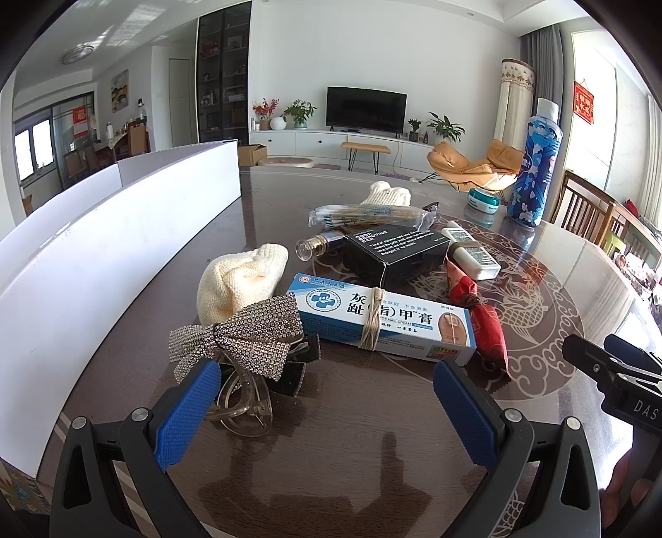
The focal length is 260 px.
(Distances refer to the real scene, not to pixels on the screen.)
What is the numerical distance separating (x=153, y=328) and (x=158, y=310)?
2.1cm

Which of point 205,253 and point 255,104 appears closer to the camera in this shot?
point 205,253

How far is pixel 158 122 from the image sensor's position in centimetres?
279.8

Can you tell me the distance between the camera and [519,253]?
0.276 meters

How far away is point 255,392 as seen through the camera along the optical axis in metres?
0.130

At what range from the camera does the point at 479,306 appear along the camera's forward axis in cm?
17.5

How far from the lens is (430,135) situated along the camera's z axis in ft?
7.786

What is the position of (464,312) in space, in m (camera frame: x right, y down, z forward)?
(0.107, 0.019, 0.176)

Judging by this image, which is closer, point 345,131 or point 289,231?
point 289,231

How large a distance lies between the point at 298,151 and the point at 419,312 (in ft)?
9.580

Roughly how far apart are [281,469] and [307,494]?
0.020 metres

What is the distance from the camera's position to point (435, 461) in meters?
0.112

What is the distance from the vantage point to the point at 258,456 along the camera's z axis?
11.8cm

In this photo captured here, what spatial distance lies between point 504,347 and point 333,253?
0.588 feet

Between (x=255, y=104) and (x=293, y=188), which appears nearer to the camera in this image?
(x=293, y=188)

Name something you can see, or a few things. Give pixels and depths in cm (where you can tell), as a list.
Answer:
- black box (394, 252): 20.3 cm
- red packet (482, 314): 16.8 cm
- rhinestone bow clip (240, 335): 12.0 cm
- blue-and-white cream box (385, 318): 17.3 cm
- white bottle (472, 257): 22.8 cm
- white container (103, 248)

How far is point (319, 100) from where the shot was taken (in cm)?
233.4

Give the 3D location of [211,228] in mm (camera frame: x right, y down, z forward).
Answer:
(-145, -75, 295)
